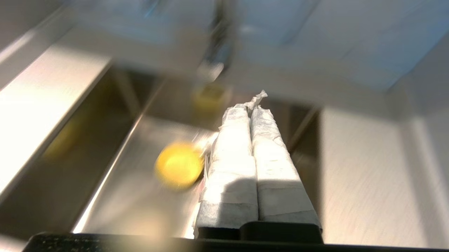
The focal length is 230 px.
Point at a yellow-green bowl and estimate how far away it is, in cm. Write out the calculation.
Position in the image: (179, 165)
Opposite edges: (159, 154), (200, 174)
Size in the image = √((200 - 159)² + (174 - 154)²) = 46 px
Physical size ≈ 12.0 cm
Distance = focal length × physical size / size in the image = 230 × 12.0 / 46 = 60.0 cm
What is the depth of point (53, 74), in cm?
48.9
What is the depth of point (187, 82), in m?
0.516
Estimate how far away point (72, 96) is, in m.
0.458
